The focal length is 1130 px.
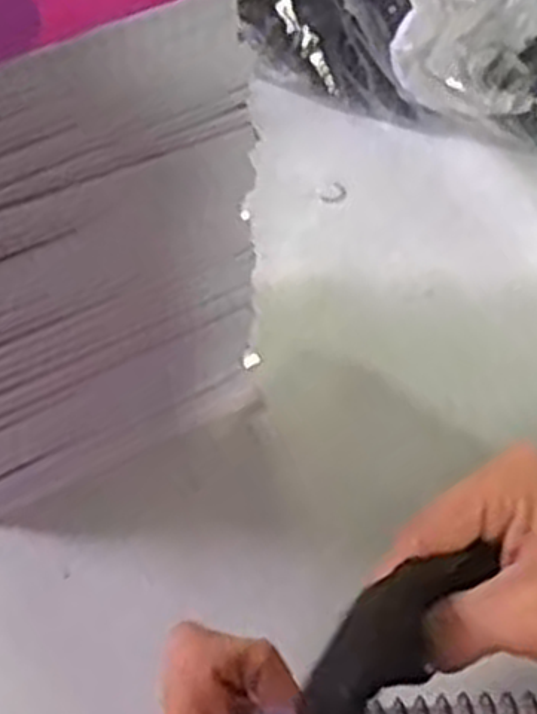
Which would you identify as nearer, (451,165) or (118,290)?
(118,290)

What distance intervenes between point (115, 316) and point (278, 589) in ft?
0.418

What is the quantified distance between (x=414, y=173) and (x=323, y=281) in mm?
92

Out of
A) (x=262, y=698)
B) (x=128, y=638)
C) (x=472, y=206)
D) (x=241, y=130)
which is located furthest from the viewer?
(x=472, y=206)

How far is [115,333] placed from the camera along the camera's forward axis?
17.69 inches

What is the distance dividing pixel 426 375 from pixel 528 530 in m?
0.165

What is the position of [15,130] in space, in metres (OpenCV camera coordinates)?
(-0.082, -0.073, 0.356)

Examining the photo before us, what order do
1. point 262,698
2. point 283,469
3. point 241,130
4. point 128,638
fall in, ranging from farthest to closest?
point 283,469 → point 128,638 → point 241,130 → point 262,698

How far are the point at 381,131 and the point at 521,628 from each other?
337 millimetres

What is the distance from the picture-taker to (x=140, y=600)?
45.9 cm

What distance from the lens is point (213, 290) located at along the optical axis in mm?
455

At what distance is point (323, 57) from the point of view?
24.28 inches

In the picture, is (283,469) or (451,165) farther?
(451,165)

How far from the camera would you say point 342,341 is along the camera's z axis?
0.529m

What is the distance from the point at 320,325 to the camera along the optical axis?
535mm

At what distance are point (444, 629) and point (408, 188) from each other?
0.295 m

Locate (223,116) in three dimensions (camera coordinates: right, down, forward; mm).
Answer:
(-16, -85, 392)

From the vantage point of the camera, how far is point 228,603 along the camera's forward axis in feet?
1.507

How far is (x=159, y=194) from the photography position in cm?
40.8

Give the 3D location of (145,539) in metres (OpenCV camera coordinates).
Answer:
(-0.052, 0.075, 0.477)

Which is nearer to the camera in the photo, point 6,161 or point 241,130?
point 6,161

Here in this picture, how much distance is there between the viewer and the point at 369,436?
501 millimetres

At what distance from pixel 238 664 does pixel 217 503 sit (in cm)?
14.9
